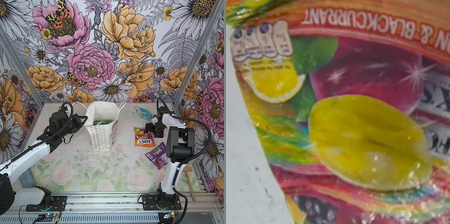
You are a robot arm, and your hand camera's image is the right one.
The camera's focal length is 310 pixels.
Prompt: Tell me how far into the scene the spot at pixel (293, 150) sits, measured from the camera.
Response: Around 14.2 cm.

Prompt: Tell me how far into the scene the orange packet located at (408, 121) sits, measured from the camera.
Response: Around 9.8 cm.

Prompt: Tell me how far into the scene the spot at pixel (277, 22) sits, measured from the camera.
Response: Around 12.6 cm.

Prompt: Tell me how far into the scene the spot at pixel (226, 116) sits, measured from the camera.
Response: Around 20.1 cm.

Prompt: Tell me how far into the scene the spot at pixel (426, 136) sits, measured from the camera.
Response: Around 9.5 cm.

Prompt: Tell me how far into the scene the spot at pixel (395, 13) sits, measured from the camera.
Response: Around 9.4 cm.

